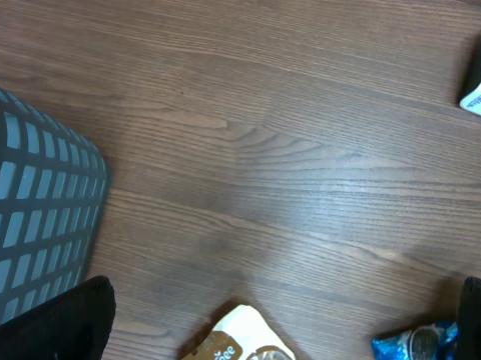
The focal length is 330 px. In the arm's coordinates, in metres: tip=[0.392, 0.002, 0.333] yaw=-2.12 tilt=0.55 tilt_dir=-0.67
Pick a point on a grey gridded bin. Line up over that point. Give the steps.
Grey gridded bin: at (33, 169)
Where the gripper would land: (261, 228)
Error right in the image ≈ -0.172 m
Error up in the image ≈ 0.053 m
Image right, in the arm's axes = (cos(yaw), sin(yaw)) = (cos(-2.12), sin(-2.12)) = (-0.522, -0.853)
Image up, in the arm's axes = (-sin(yaw), cos(yaw)) = (0.853, -0.522)
Move = error right * image right + error up * image up = -0.172 * (-0.522, -0.853) + 0.053 * (0.853, -0.522) = (0.135, 0.119) m
Target = tip + move = (0.392, 0.002) + (0.135, 0.119) = (0.527, 0.121) m
Length of the move = sqrt(0.135^2 + 0.119^2) = 0.180 m
Already lined up (within 0.02 m)? 0.180 >= 0.02, so no
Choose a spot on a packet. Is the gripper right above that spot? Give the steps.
Packet: at (243, 339)
Where the gripper would land: (261, 228)
Error right in the image ≈ -0.021 m
Error up in the image ≈ -0.135 m
Image right, in the arm's axes = (cos(yaw), sin(yaw)) = (cos(-2.12), sin(-2.12)) = (-0.522, -0.853)
Image up, in the arm's axes = (-sin(yaw), cos(yaw)) = (0.853, -0.522)
Move = error right * image right + error up * image up = -0.021 * (-0.522, -0.853) + (-0.135) * (0.853, -0.522) = (-0.104, 0.088) m
Target = tip + move = (0.392, 0.002) + (-0.104, 0.088) = (0.288, 0.090) m
Length of the move = sqrt((-0.104)^2 + 0.088^2) = 0.136 m
Lined up (within 0.02 m)? 0.136 >= 0.02, so no
